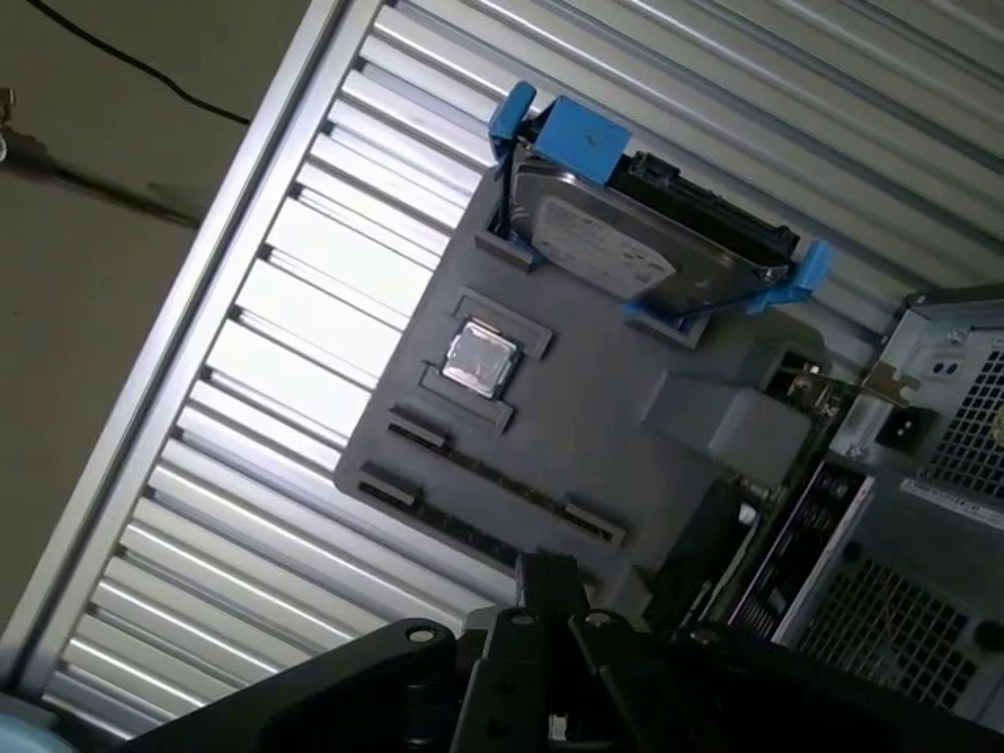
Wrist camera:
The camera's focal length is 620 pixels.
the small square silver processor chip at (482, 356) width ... 4 cm
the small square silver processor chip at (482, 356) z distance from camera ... 34 cm
